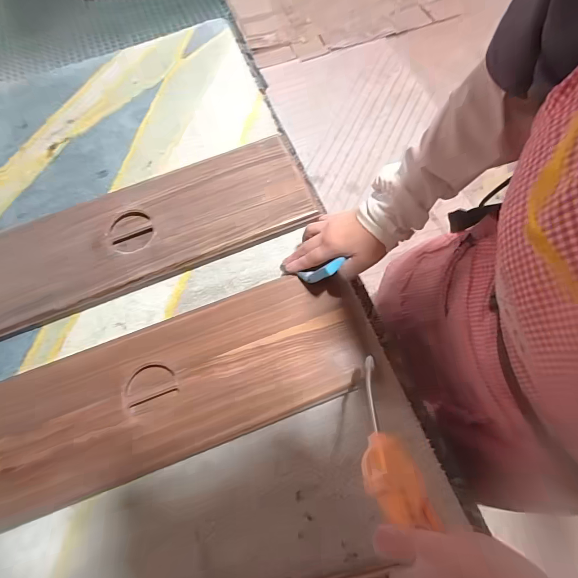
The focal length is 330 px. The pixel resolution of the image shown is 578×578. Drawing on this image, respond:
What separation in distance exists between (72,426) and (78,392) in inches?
1.64

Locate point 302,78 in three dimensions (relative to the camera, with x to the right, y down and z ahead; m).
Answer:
(0.057, -1.041, 1.701)

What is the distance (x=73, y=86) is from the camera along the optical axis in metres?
0.648

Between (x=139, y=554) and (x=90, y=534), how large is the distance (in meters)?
0.064

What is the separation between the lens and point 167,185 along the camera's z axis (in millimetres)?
526

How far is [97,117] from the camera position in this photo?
0.611m

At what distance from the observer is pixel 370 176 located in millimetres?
1481

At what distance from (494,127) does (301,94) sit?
1.553m

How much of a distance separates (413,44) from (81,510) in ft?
7.267

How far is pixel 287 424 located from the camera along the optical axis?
0.417m

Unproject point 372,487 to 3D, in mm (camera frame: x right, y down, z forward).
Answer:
(67, 163, 269)

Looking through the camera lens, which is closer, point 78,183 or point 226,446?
point 226,446

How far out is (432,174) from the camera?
0.362 m

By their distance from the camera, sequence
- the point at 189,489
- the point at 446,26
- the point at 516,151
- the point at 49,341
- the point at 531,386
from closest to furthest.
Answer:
the point at 531,386 < the point at 516,151 < the point at 189,489 < the point at 49,341 < the point at 446,26

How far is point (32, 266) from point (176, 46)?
54.3cm

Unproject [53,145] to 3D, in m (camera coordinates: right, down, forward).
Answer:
(-0.428, -0.259, 0.585)

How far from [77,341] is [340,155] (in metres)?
1.360

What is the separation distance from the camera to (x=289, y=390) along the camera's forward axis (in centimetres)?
41.1

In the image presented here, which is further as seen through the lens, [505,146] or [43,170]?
[43,170]

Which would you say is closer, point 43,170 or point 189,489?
point 189,489

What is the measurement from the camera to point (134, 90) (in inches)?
25.09

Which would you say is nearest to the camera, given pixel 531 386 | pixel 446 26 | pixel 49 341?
pixel 531 386

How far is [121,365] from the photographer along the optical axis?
421mm
